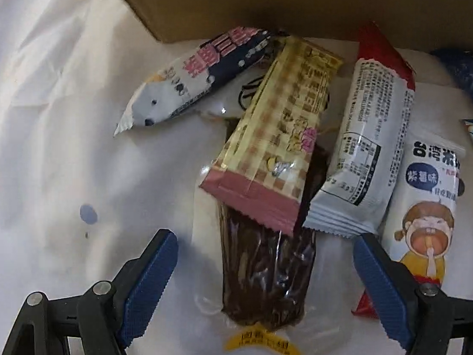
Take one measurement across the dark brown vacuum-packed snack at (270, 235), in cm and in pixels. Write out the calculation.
True span ≈ 3.7 cm
Edges: (220, 229), (315, 241)
Span in pixels = √((315 − 220)² + (241 − 229)²) = 96 px
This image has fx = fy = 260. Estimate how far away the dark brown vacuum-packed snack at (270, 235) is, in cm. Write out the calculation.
Depth = focal length × true span / span in pixels = 260 × 3.7 / 96 = 10.0 cm
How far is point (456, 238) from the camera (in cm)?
11.2
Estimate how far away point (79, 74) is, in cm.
11.6
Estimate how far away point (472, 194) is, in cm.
11.8
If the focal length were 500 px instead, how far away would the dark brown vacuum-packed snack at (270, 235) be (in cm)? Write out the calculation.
Depth = focal length × true span / span in pixels = 500 × 3.7 / 96 = 19.3 cm
